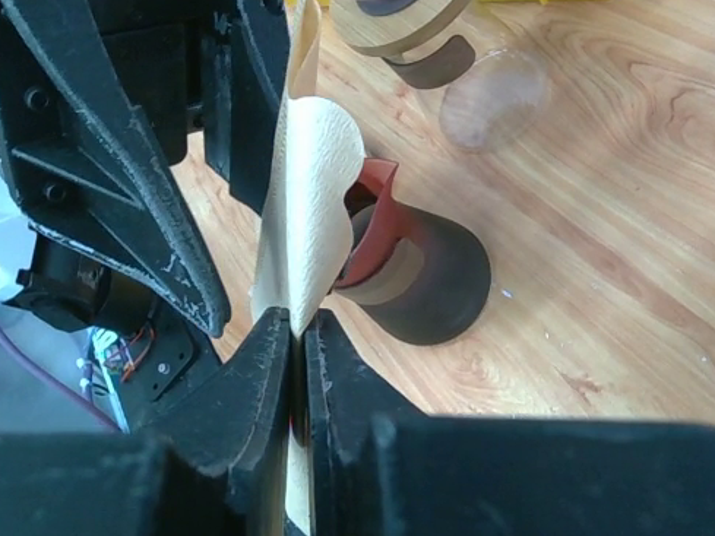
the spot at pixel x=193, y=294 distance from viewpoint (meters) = 0.155
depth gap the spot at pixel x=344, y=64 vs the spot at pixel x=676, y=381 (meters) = 0.229
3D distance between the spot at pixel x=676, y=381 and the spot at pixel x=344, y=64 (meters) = 0.383
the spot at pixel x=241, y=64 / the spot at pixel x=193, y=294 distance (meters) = 0.067
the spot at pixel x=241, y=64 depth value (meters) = 0.173
